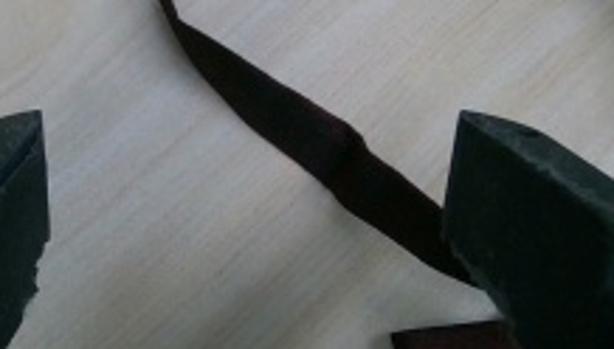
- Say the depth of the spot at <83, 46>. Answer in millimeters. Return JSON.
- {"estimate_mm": 144}
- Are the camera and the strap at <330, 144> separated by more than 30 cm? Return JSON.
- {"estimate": false}
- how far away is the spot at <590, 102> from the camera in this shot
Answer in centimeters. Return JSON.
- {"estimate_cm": 16}
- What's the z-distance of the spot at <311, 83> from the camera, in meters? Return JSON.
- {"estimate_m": 0.15}
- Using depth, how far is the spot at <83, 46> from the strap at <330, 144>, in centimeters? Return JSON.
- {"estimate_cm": 7}
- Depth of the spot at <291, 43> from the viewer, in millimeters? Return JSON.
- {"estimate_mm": 154}
